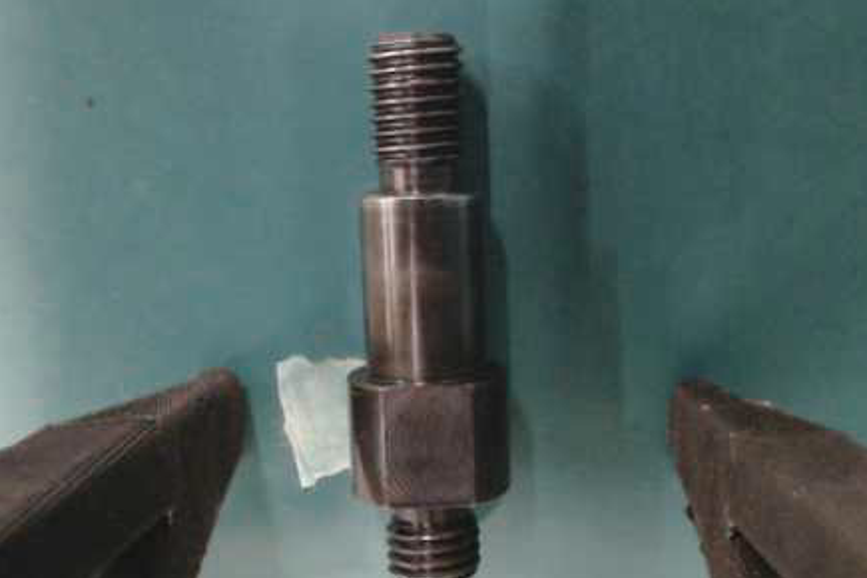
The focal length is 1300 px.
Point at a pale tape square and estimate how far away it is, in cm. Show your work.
Pixel: (311, 417)
Endpoints: (315, 485), (320, 360)
Span in the image = sqrt((320 - 315)**2 + (485 - 360)**2) = 125 px
Real span ~ 1.6 cm
Distance from the camera = focal length * real span / span in the image = 1300 * 1.6 / 125 = 16.6 cm
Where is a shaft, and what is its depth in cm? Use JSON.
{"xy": [427, 389], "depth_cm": 13.8}
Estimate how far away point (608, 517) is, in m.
0.16
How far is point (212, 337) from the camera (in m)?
0.15
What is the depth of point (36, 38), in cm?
13.9
